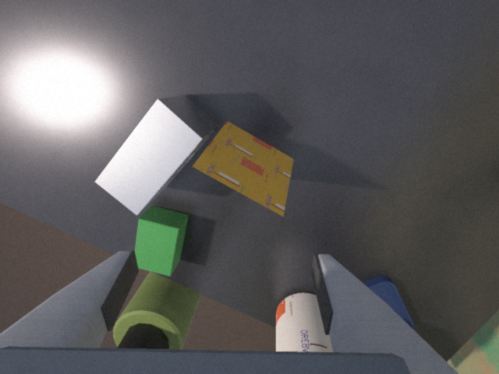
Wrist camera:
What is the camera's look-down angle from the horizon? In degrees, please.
70

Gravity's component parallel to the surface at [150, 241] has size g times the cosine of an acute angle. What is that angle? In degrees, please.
90

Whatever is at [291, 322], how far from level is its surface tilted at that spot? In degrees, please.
90

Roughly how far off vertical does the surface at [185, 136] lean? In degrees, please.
90

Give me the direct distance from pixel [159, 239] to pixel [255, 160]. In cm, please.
13

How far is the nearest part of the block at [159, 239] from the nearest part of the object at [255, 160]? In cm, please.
9

